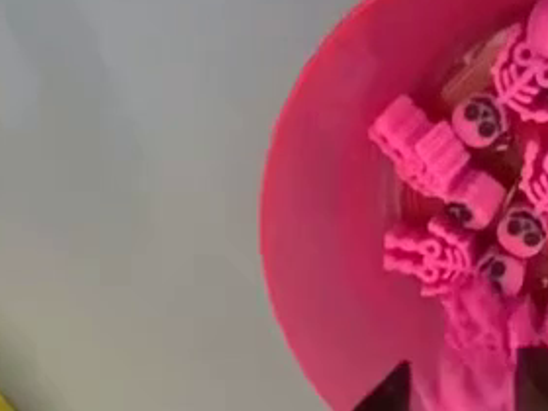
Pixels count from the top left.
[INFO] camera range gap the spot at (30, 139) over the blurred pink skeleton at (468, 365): 6 cm
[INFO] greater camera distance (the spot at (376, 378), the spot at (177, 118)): the spot at (177, 118)
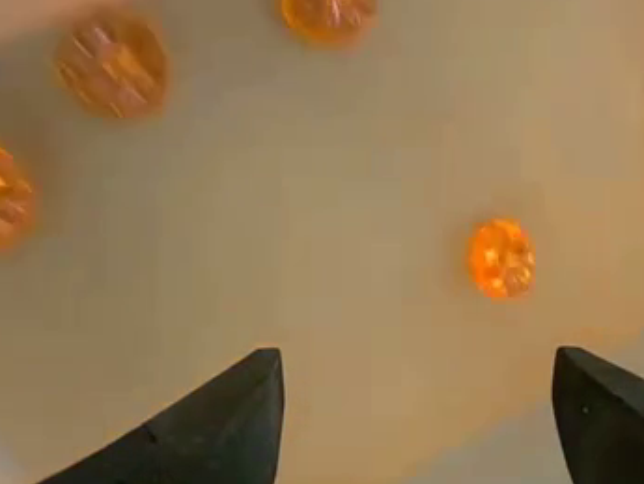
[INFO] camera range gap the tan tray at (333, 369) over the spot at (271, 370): 9 cm
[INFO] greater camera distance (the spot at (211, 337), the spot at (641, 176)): the spot at (641, 176)
